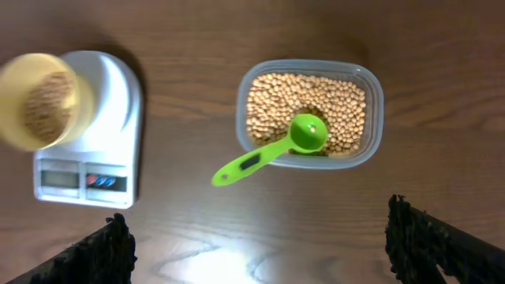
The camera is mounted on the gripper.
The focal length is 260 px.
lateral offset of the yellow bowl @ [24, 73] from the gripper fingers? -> 287 mm left, more or less.
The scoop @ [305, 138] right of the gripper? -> Yes.
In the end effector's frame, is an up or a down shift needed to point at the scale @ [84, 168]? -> Shift down.
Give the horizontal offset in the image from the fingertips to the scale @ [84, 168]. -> Around 240 mm left.
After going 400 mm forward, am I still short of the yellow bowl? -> No.
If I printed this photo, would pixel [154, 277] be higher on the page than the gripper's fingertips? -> No.
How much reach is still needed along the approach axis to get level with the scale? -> 244 mm from the fingertips.
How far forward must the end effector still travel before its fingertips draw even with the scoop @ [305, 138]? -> 200 mm in the pointing direction.
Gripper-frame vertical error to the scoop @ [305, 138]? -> Move the gripper 50 mm down.
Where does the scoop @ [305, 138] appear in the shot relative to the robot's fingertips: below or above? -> In the shot, the scoop @ [305, 138] is above the robot's fingertips.
